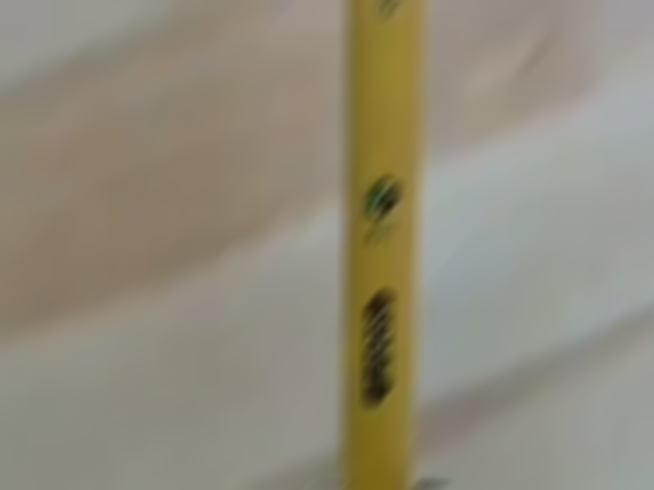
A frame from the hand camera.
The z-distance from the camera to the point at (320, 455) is 8 in.
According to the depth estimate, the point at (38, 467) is 7 in from the camera.
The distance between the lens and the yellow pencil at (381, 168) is 4 in.
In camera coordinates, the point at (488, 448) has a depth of 8 in.
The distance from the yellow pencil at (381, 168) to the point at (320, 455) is 4 in.
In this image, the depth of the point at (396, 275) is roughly 4 in.
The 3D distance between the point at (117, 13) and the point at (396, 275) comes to 4 in.
